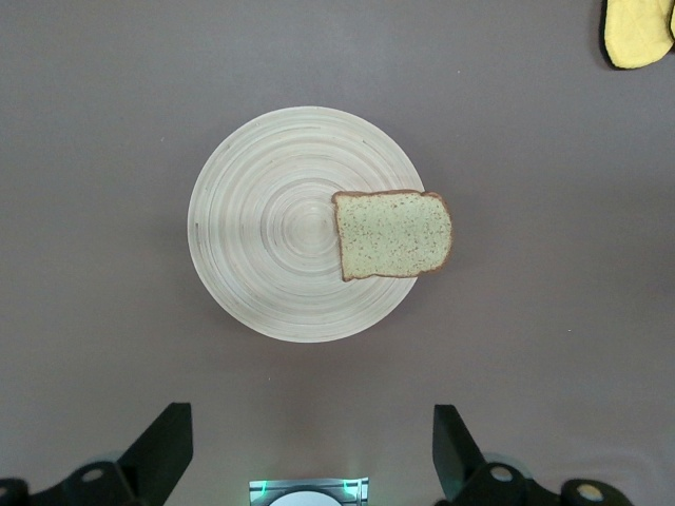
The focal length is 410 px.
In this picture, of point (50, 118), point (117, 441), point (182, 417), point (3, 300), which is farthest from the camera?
point (117, 441)

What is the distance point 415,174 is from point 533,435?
49.2 cm

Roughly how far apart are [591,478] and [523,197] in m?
0.53

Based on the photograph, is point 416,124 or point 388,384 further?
point 388,384

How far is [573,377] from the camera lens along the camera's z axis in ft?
2.12

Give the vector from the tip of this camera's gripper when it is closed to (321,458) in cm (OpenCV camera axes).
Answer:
(-2.1, 26.0, 49.0)

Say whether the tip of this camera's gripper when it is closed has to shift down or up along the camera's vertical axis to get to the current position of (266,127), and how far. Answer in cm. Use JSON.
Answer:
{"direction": "up", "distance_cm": 21.3}

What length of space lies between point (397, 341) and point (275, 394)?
0.655 feet

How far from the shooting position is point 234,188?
49.9 cm

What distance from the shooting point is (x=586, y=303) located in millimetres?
607

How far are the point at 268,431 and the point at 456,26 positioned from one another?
618mm

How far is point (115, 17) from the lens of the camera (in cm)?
45.3

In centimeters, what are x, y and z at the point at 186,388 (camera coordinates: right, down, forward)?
(-22.8, 19.3, 59.9)

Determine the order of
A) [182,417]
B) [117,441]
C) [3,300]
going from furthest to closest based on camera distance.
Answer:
[117,441] > [3,300] > [182,417]

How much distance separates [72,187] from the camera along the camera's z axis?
1.651 feet

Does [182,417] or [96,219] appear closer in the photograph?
[182,417]

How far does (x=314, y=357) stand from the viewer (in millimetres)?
602

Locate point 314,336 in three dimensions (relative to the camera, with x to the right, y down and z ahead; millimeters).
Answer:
(-35, 107, 554)

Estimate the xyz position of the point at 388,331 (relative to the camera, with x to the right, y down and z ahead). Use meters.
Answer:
(0.070, 0.108, 0.599)

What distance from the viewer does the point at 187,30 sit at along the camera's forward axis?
1.517 feet

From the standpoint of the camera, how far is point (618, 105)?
1.719 ft

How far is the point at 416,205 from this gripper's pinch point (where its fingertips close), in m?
0.36

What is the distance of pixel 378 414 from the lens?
0.64 m

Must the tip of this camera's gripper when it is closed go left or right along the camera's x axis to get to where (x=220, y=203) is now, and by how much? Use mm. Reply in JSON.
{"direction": "left", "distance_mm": 137}

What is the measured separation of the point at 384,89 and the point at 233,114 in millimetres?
187

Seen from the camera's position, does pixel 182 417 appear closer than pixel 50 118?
Yes

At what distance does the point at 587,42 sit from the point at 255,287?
20.36 inches
